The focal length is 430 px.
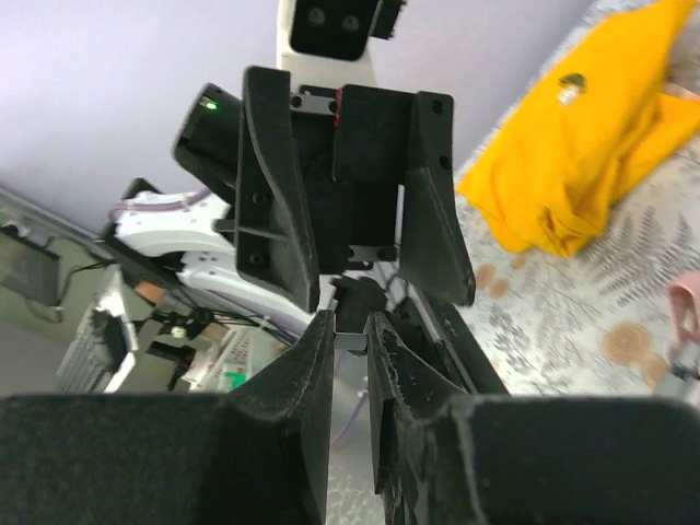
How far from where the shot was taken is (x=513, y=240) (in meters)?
0.517

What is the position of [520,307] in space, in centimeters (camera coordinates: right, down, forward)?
(18.9, 4.6, 48.5)

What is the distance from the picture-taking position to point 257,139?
0.189 metres

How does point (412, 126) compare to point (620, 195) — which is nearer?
point (412, 126)

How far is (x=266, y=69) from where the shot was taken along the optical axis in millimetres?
198

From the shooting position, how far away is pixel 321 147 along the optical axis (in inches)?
9.10

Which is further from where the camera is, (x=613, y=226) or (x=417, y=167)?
(x=613, y=226)

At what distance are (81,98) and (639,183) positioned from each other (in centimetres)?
80.2

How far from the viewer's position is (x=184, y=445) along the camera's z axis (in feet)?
0.103

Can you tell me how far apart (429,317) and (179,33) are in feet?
1.908

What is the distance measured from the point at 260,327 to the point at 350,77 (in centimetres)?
73.3

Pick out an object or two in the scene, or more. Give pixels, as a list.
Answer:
- short silvery staple strip [350,341]

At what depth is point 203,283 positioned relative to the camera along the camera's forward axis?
53.8 centimetres

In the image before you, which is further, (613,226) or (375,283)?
(375,283)

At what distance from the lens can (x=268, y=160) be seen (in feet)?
0.607

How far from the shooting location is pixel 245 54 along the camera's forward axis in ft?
2.256

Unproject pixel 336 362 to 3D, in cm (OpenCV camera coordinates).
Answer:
(-3.2, 17.3, 78.0)

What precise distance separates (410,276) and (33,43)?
751 mm
